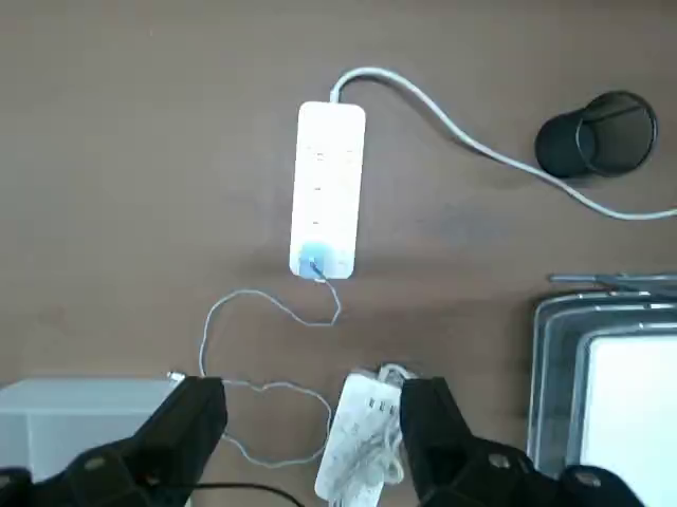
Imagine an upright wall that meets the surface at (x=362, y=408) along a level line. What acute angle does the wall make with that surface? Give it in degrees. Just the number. 81
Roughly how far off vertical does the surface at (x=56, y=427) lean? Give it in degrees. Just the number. 90
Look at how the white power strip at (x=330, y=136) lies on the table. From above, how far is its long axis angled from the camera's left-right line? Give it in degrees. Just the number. 85
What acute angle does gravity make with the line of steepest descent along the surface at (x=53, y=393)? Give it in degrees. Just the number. 6
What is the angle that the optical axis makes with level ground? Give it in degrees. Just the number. 82
